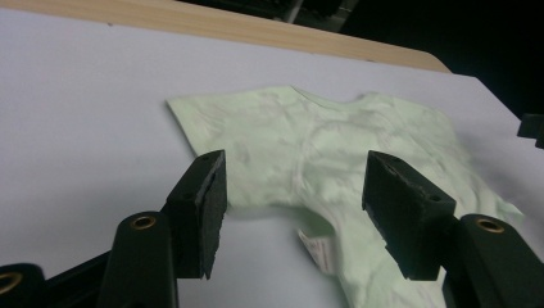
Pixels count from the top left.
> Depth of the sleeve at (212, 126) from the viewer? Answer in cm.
about 19.4 cm
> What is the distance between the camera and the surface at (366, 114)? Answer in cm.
about 28.3 cm
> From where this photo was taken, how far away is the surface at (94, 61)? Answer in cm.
about 18.8 cm
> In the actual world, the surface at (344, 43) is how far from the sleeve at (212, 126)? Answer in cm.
about 31.6 cm
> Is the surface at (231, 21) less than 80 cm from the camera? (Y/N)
Y
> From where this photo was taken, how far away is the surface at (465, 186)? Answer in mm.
about 272 mm
